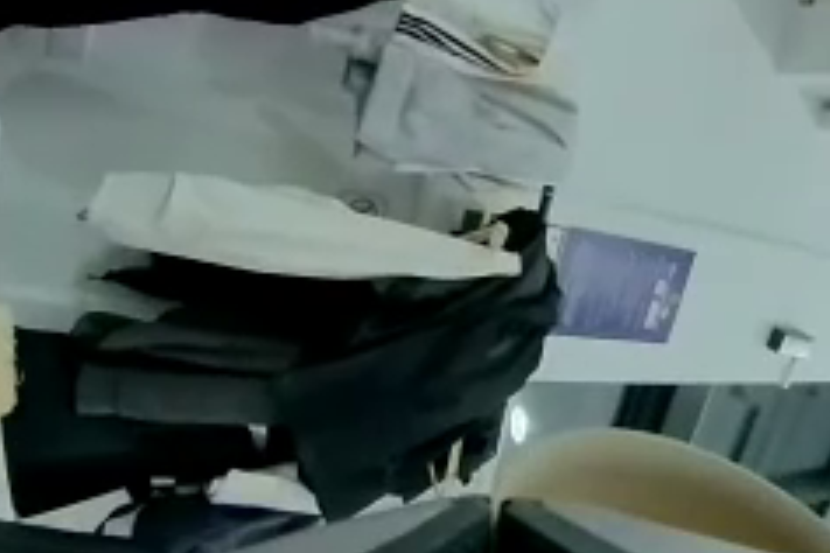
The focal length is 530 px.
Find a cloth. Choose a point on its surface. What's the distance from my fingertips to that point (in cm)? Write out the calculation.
Where the fingertips would meet: pixel (519, 486), depth ≈ 11.0 cm
Cloth: pixel (218, 222), depth ≈ 65.2 cm
Ahead = object depth - fingertip depth = 65.2 - 11.0 = 54.2 cm
Right of the fingertips ≈ -35.5 cm
Down from the fingertips ≈ -8.3 cm
Total distance = √(ahead² + right² + down²) = √(54.2² + (-35.5)² + (-8.3)²) = 65.3 cm
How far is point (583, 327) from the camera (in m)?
1.417
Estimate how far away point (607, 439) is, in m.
0.132
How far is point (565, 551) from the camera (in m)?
0.087
